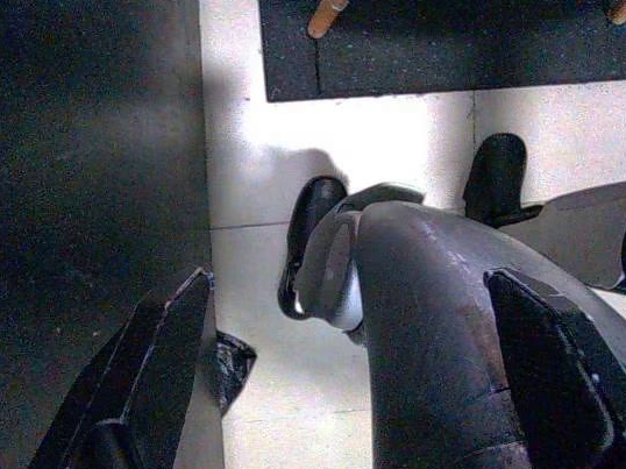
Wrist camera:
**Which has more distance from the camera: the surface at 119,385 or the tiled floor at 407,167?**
The tiled floor at 407,167.

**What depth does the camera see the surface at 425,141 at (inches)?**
25.6 inches.

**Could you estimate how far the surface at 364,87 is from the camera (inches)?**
24.3 inches.

